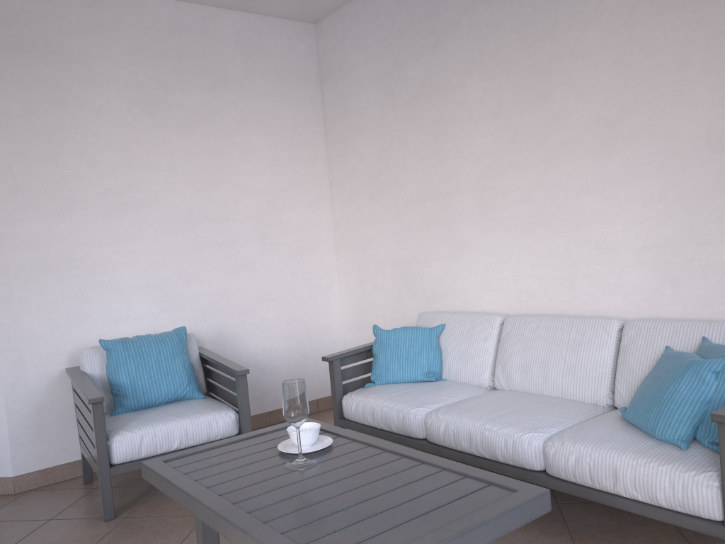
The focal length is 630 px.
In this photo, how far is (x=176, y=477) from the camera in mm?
2081

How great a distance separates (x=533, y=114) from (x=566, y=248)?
719mm

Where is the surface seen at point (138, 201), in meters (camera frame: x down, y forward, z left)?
(-0.44, 3.91, 1.40)

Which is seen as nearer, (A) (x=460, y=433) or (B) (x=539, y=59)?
(A) (x=460, y=433)

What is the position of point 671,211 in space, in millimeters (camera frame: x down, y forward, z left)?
(-263, 2733, -1345)

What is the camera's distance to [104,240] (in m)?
3.79

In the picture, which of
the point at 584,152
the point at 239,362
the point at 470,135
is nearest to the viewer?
the point at 584,152

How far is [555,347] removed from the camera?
2.97 meters

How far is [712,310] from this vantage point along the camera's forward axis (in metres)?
2.63

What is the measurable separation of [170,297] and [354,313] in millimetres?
1347

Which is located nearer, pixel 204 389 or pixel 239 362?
pixel 204 389

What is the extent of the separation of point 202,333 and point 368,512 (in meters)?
2.69

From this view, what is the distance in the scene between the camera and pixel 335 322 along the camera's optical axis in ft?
15.7

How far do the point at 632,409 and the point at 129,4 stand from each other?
3.64m

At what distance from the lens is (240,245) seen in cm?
432

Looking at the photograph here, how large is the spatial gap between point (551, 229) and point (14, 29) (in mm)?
3156

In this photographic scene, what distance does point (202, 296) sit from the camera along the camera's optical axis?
4.15m

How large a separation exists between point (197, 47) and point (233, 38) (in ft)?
0.94

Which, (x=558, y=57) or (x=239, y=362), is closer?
(x=558, y=57)

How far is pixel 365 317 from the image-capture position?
180 inches

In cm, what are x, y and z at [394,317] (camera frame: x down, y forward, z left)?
(31, 432, -22)

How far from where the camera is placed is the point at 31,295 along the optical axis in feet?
11.6

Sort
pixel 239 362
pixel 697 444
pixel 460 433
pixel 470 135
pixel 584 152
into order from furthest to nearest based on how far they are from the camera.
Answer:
1. pixel 239 362
2. pixel 470 135
3. pixel 584 152
4. pixel 460 433
5. pixel 697 444
